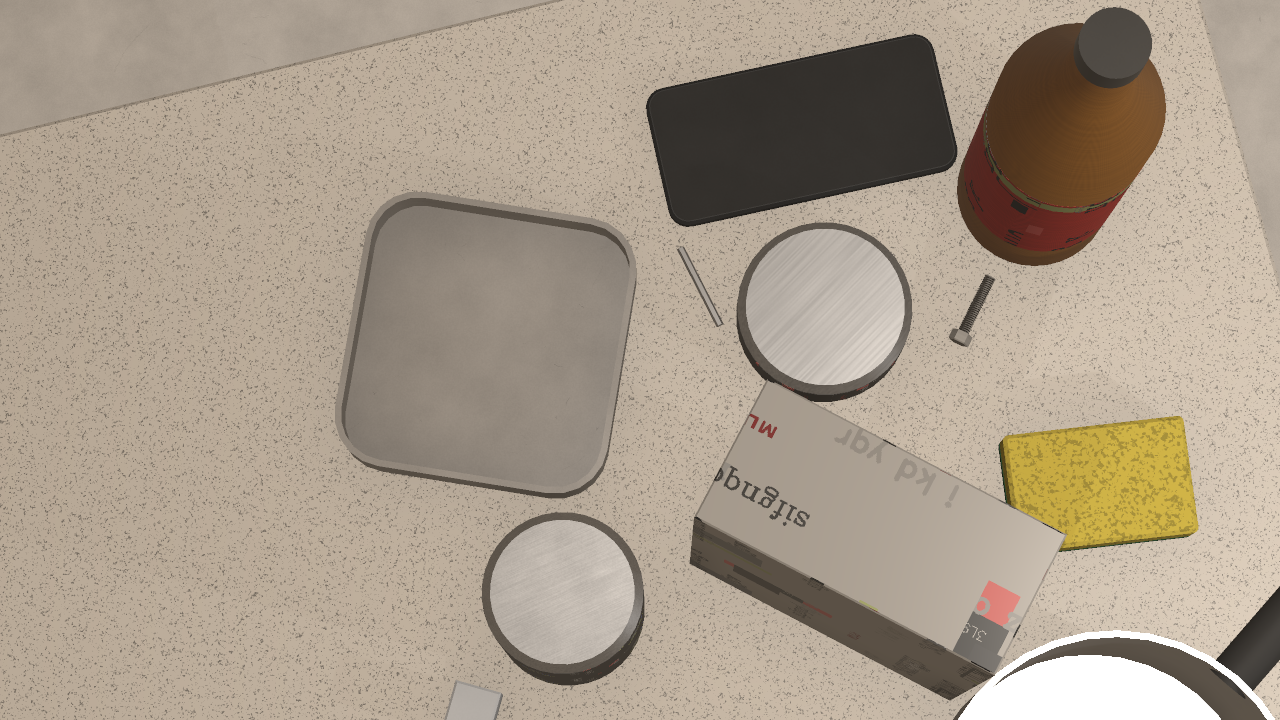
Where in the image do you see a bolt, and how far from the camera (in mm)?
(972, 313), 1627 mm

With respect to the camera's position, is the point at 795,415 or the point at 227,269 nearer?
the point at 795,415

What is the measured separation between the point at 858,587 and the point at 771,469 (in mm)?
62

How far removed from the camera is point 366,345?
1.631 metres

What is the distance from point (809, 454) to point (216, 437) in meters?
0.361

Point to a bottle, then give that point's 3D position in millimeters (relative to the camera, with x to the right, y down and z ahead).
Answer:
(1062, 138), at (182, -96, 1426)

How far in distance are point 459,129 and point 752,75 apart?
14.9 cm

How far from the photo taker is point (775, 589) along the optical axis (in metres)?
1.518

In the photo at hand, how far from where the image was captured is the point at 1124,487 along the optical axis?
1596 mm

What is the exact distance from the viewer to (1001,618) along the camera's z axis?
4.561 feet

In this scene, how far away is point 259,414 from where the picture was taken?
1.629 m

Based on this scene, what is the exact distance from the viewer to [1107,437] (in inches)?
62.97

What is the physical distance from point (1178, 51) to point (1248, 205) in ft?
0.279

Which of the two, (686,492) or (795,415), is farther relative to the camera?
(686,492)

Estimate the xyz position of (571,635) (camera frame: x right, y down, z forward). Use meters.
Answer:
(-0.031, 0.125, 1.502)

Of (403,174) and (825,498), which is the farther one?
(403,174)

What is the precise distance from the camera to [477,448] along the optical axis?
5.325 feet

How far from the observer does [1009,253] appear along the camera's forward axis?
1.620 metres

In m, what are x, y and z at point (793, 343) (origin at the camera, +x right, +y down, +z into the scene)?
(0.074, -0.008, 1.598)
